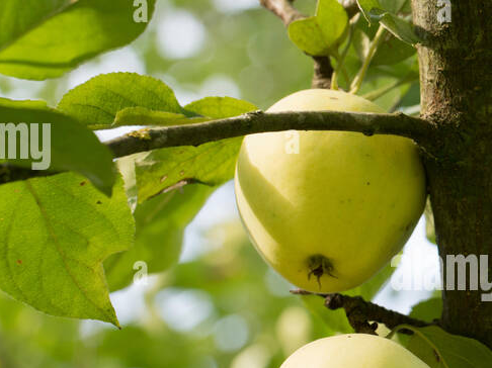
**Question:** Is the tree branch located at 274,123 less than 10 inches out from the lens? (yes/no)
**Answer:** No

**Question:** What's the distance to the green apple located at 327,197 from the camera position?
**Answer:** 22.6 inches

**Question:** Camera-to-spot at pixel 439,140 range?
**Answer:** 23.1 inches

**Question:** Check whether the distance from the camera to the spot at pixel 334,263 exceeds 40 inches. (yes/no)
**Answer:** No

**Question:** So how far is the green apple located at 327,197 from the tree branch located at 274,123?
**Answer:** 2.1 inches

